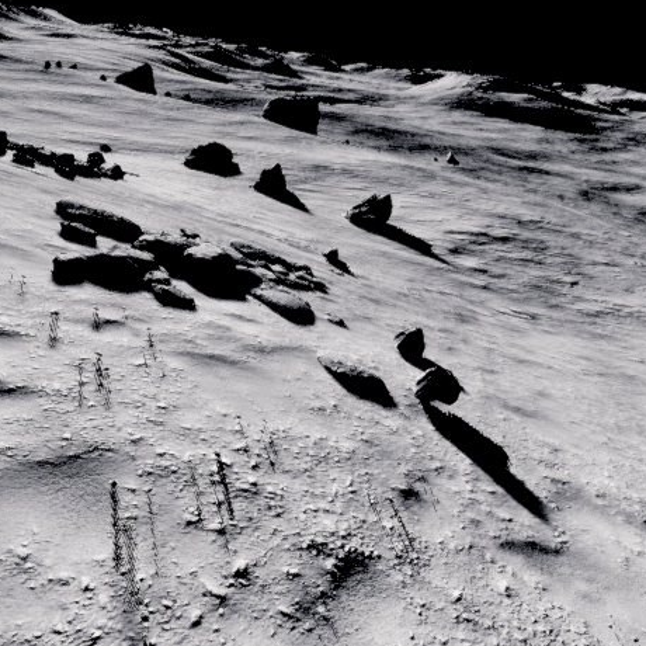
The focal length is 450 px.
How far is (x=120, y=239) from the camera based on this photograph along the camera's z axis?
952 cm

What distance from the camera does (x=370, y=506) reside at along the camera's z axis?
4236mm

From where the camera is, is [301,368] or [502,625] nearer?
[502,625]

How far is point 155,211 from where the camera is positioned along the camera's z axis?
14.2 m

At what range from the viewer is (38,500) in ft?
9.18

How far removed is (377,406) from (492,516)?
1.94 m

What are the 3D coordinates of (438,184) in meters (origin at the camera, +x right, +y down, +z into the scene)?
(12.70, -15.49, 52.02)

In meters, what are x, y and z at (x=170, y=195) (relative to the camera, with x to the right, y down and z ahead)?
(-6.72, -5.56, 19.20)

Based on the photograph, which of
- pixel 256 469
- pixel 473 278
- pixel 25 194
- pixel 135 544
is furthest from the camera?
pixel 473 278

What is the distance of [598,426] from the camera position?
9.38m

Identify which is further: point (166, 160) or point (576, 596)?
point (166, 160)

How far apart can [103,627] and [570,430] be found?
27.7 ft

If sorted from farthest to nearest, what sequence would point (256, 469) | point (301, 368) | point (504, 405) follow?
point (504, 405) > point (301, 368) > point (256, 469)

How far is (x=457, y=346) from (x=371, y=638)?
9.41 m

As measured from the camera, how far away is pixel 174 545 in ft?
9.68

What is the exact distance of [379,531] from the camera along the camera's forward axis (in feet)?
13.0

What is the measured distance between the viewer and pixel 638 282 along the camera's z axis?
3013cm

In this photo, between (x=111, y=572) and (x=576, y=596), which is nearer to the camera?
(x=111, y=572)

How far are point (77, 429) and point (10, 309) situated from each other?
8.02 ft

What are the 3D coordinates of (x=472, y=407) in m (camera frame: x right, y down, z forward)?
(2.47, 1.43, 7.79)

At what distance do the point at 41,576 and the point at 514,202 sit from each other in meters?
55.3

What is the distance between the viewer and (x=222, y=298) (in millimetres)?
8279

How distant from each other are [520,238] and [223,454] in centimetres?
3570
